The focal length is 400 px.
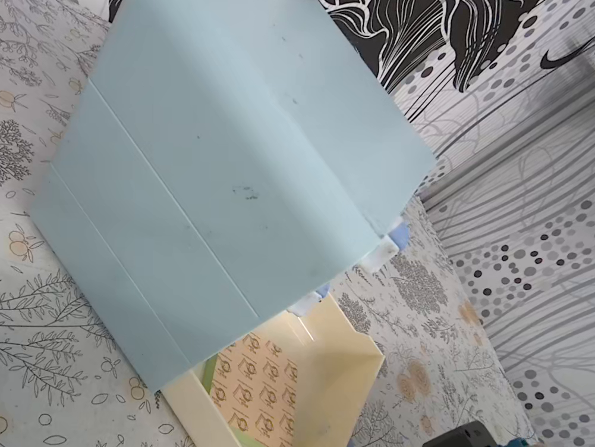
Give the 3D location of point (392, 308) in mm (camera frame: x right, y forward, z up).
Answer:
(113, 540, -102)

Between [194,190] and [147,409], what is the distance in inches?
5.49

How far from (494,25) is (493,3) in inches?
1.41

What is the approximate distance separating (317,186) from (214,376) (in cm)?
15.9

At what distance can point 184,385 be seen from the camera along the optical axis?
21.3 cm

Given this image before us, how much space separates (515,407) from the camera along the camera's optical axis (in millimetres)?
664

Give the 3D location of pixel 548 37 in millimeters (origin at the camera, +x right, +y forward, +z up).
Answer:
(338, 705, 239)

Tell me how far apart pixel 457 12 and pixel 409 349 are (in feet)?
1.328

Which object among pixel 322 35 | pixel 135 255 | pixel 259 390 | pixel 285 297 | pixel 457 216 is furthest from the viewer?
pixel 457 216

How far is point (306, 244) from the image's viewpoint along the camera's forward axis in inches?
6.06

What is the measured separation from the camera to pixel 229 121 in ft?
0.504

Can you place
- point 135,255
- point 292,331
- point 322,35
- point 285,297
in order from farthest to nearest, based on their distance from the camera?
point 292,331, point 322,35, point 135,255, point 285,297

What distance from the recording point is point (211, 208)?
0.165m

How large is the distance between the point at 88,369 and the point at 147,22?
17.2 cm

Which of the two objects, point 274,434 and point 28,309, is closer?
point 28,309

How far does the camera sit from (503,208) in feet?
2.771

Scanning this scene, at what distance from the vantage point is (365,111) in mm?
231

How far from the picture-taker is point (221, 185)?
0.527ft

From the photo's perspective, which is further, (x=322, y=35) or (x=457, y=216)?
(x=457, y=216)

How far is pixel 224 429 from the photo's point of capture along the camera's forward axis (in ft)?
0.683

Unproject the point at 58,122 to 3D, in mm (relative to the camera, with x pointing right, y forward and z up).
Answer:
(-185, 288, 75)

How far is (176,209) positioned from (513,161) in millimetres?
807

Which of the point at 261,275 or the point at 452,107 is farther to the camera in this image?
the point at 452,107
